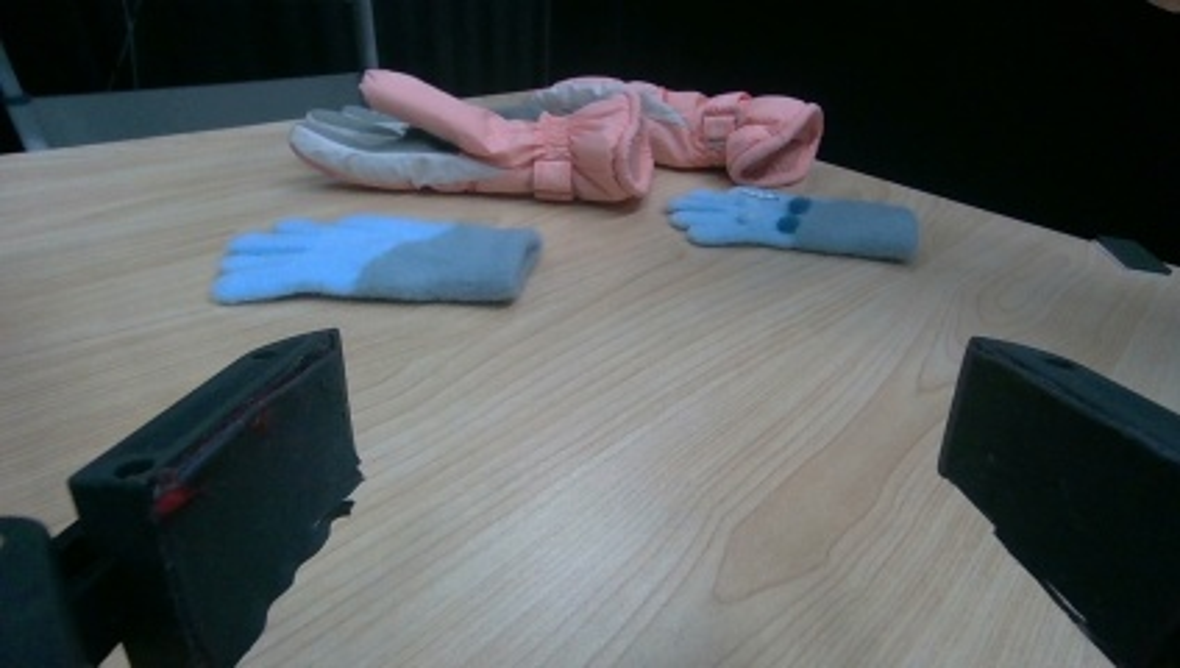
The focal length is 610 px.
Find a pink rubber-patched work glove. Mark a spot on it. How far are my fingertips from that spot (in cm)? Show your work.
Where the fingertips would meet: at (641, 374), depth ≈ 11.4 cm
Pink rubber-patched work glove: at (752, 134), depth ≈ 38.4 cm
Ahead = object depth − fingertip depth = 38.4 − 11.4 = 27.0 cm
Right of the fingertips ≈ 9.4 cm
Down from the fingertips ≈ -13.5 cm
Total distance = √(ahead² + right² + down²) = √(27.0² + 9.4² + (-13.5)²) = 31.6 cm
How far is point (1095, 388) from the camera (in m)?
0.071
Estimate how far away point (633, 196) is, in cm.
33.8
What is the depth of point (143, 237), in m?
0.287
